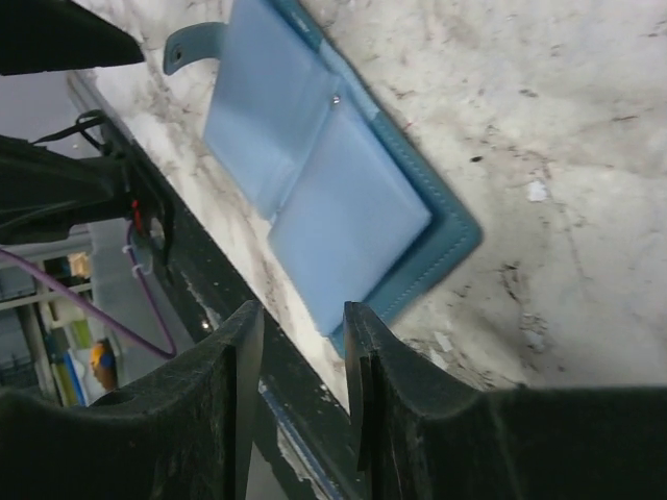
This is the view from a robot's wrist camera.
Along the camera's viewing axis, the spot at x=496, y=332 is 6 inches out.
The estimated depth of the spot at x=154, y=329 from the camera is 20 inches.
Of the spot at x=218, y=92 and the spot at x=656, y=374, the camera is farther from the spot at x=218, y=92.
